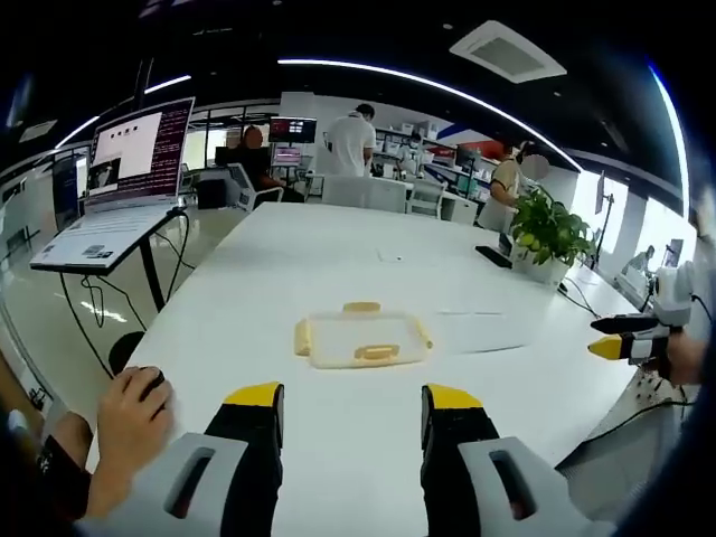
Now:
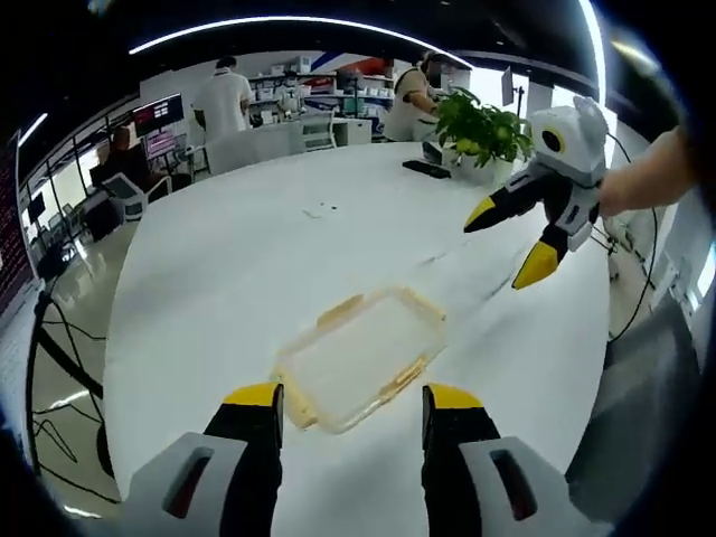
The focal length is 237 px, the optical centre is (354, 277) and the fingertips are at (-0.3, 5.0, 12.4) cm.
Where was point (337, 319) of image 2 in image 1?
[356, 313]
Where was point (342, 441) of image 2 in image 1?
[316, 372]
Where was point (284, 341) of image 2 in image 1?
[315, 311]
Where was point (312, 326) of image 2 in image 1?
[338, 310]
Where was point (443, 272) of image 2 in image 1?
[452, 323]
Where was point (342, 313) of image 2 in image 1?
[362, 311]
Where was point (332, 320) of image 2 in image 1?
[353, 312]
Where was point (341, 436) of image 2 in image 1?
[320, 371]
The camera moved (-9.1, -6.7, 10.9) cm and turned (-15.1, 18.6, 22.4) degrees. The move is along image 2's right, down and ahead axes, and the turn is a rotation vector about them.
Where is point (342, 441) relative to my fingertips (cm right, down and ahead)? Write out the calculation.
Match in image 1: (316, 372)
Lens distortion: too large to triangulate
Depth: about 16.9 cm
Right of the camera: about -1.0 cm
Down from the camera: about 14.2 cm
Offset = (right, down, depth) - fingertips = (-1.0, 14.2, 16.9) - (-0.3, 5.0, 12.4) = (-0.7, 9.2, 4.5) cm
Would the fingertips close on that exact spot? no
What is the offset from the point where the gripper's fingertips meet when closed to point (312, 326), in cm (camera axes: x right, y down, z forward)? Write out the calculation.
Match in image 1: (338, 310)
Lens distortion: small
With the camera's turn undone = (338, 310) rotated by (15.1, -18.6, -22.4) degrees = (261, 268)
Disparity in y = 268 - 326 = -58 px
Pixels from centre = 268 - 277 = -9 px
Depth = (focal length * move down - pixels from centre * move ahead) / disparity = (237 * (-6.7) - (-9) * 10.9) / (-58) = (-1587.9 - (-98.1)) / (-58) = -1489.8 / (-58) = 25.7 cm
Right of the camera = (x - centre x) * depth / focal length = (312 - 354) * 25.7 / 237 = -4.6 cm
Down from the camera = (y - centre y) * depth / focal length = (326 - 277) * 25.7 / 237 = 5.3 cm
Offset = (right, down, depth) - fingertips = (-4.6, 5.3, 25.7) - (-0.3, 5.0, 12.4) = (-4.3, 0.3, 13.3) cm
Would the fingertips close on that exact spot? no
